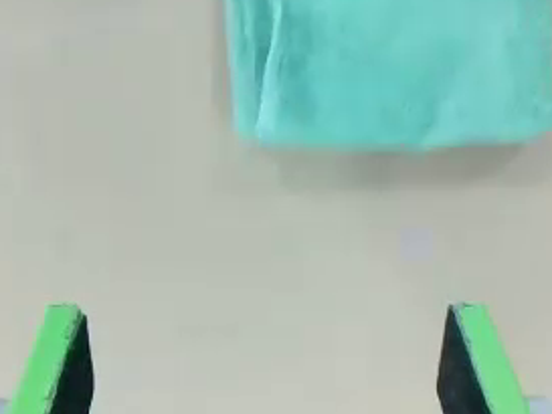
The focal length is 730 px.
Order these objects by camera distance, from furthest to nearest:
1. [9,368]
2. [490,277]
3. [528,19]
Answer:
[9,368]
[490,277]
[528,19]

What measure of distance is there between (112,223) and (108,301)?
0.05 metres

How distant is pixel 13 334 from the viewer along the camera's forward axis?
429mm

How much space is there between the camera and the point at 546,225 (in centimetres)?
38.7

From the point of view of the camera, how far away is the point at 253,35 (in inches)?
14.54

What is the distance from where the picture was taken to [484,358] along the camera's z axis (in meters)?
0.12

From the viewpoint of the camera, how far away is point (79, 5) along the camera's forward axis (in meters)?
0.40

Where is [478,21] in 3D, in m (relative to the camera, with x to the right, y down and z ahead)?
(0.101, -0.090, 0.345)

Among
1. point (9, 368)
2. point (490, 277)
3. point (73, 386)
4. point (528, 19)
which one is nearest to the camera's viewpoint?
point (73, 386)

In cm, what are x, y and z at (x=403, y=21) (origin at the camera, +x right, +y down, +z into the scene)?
(6.4, -9.2, 35.2)

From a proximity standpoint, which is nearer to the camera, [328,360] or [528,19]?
[528,19]

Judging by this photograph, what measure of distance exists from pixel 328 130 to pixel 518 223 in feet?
0.41

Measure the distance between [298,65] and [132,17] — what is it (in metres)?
0.11

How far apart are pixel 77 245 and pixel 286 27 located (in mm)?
175

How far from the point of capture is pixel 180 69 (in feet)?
1.30

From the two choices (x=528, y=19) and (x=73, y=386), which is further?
(x=528, y=19)

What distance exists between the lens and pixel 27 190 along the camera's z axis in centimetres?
41.5

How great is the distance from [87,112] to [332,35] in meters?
0.15

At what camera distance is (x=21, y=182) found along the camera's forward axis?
1.362 ft

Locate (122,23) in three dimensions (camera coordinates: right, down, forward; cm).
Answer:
(-8.6, -10.3, 39.7)

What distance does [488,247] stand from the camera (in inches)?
15.44

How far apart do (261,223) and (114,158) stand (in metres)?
0.09

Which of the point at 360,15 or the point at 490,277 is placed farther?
the point at 490,277
